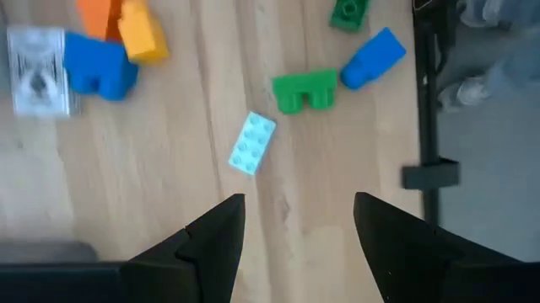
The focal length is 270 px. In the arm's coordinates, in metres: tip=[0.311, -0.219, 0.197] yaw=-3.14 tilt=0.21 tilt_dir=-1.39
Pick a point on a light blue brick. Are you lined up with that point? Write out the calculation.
Light blue brick: pixel (252, 144)
Going straight down, the gripper lands at: (288, 145)
Offset right in the picture: about -0.040 m
Offset up in the picture: about 0.002 m
Picture right, in the arm's axes = (cos(yaw), sin(yaw)) = (cos(-3.14), sin(-3.14)) = (-1.000, -0.002)
Picture up, in the arm's axes = (-sin(yaw), cos(yaw)) = (0.002, -1.000)
Move = offset right * picture right + offset up * picture up = -0.040 * (-1.000, -0.002) + 0.002 * (0.002, -1.000) = (0.040, -0.002) m
New position = tip + move = (0.311, -0.219) + (0.040, -0.002) = (0.351, -0.221) m
Distance to move = sqrt(0.040^2 + (-0.002)^2) = 0.040 m
Lined up (within 0.02 m)? 0.040 >= 0.02, so no
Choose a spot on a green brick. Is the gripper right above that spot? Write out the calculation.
Green brick: pixel (305, 91)
Going straight down, the gripper lands at: (288, 145)
Offset right in the picture: about 0.016 m
Offset up in the picture: about 0.058 m
Picture right, in the arm's axes = (cos(yaw), sin(yaw)) = (cos(-3.14), sin(-3.14)) = (-1.000, -0.002)
Picture up, in the arm's axes = (-sin(yaw), cos(yaw)) = (0.002, -1.000)
Move = offset right * picture right + offset up * picture up = 0.016 * (-1.000, -0.002) + 0.058 * (0.002, -1.000) = (-0.016, -0.058) m
New position = tip + move = (0.311, -0.219) + (-0.016, -0.058) = (0.295, -0.277) m
Distance to move = sqrt((-0.016)^2 + (-0.058)^2) = 0.060 m
Lined up (within 0.02 m)? 0.060 >= 0.02, so no
